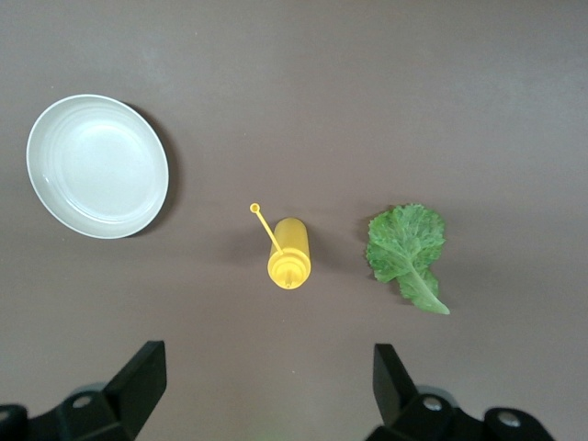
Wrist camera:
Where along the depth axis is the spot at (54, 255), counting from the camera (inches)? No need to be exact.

From the viewpoint of this photo, the spot at (54, 255) is 22 inches away.

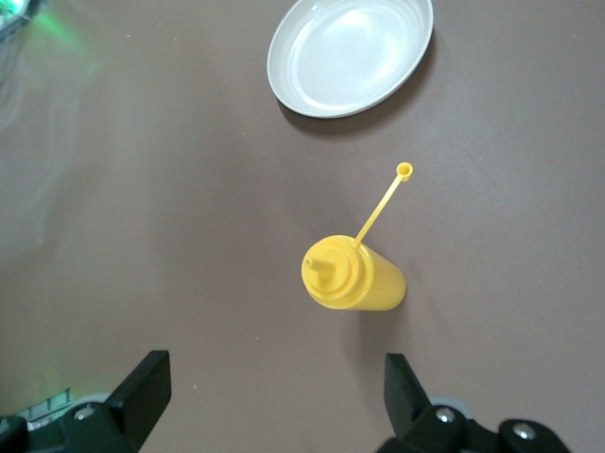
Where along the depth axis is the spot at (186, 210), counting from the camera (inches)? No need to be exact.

From the viewpoint of this photo, the spot at (186, 210) is 19 inches away.

